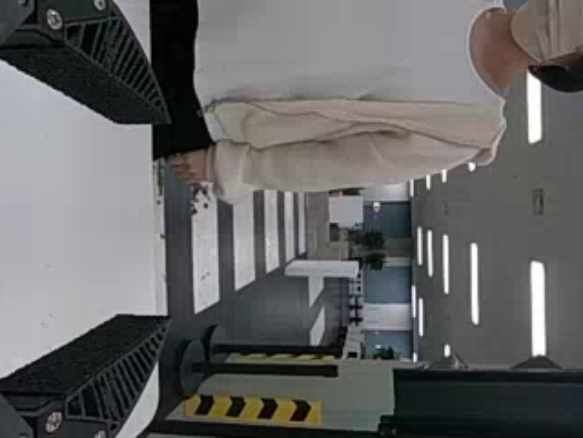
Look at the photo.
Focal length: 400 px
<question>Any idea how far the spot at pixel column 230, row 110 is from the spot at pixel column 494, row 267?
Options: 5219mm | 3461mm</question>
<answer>5219mm</answer>
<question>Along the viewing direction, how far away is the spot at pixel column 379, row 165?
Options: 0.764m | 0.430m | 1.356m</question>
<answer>0.764m</answer>
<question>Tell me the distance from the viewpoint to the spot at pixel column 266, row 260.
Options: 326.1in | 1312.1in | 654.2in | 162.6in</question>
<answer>162.6in</answer>
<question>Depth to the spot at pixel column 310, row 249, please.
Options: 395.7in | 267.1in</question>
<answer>267.1in</answer>
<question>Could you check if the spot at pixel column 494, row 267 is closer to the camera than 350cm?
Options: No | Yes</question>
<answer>No</answer>
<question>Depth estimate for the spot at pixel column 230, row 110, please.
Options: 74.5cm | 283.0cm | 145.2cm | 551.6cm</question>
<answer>74.5cm</answer>
